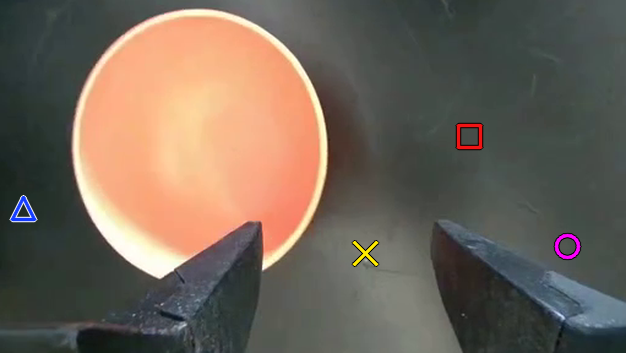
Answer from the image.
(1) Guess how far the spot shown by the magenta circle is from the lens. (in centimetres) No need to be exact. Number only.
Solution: 25
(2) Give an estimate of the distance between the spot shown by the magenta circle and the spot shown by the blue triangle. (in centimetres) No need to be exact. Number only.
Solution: 41
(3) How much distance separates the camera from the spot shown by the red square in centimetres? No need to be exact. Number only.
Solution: 25
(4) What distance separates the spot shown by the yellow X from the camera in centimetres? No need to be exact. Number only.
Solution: 27
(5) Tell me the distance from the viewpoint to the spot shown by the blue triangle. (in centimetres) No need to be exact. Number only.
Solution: 34
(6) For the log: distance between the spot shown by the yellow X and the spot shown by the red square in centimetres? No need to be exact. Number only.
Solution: 10
